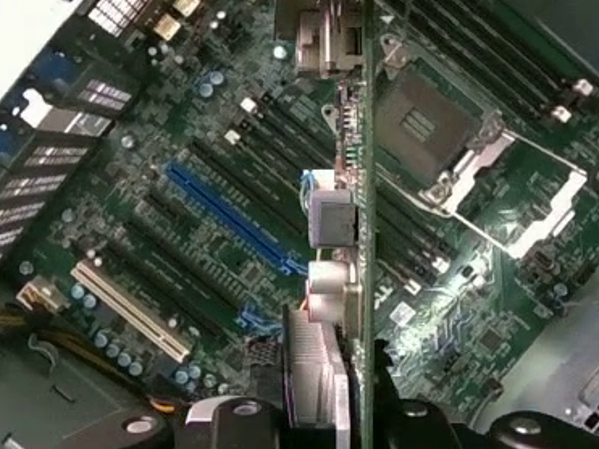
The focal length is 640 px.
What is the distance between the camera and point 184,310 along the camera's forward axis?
39.0 cm

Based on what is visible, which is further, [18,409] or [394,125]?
[394,125]

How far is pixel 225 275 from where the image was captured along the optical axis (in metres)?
0.396

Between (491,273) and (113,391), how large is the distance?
241 mm

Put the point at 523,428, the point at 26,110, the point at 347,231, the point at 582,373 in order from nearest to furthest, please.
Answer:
the point at 523,428
the point at 347,231
the point at 26,110
the point at 582,373

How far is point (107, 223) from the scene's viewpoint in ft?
1.281

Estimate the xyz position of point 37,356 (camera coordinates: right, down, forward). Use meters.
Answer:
(-0.147, 0.073, 0.356)

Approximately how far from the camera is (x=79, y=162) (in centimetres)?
37.9

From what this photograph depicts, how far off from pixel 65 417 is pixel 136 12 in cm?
21.7

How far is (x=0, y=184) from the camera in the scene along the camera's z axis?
28.4cm

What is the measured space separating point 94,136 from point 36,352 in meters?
0.127

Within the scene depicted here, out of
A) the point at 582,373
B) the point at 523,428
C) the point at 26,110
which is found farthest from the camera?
the point at 582,373

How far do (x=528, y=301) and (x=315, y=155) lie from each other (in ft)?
0.530

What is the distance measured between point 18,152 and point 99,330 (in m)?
0.154

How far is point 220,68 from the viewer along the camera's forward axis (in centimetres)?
38.3

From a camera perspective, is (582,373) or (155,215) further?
(582,373)

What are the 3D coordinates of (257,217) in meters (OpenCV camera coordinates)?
(-0.026, -0.005, 0.392)

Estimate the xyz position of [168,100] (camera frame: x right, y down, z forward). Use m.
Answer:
(-0.080, -0.076, 0.384)

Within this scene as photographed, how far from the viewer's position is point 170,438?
10.1cm

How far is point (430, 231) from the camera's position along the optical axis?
39.4 cm

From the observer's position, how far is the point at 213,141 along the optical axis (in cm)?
38.6

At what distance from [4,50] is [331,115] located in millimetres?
203

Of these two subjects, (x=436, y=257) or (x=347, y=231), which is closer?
(x=347, y=231)
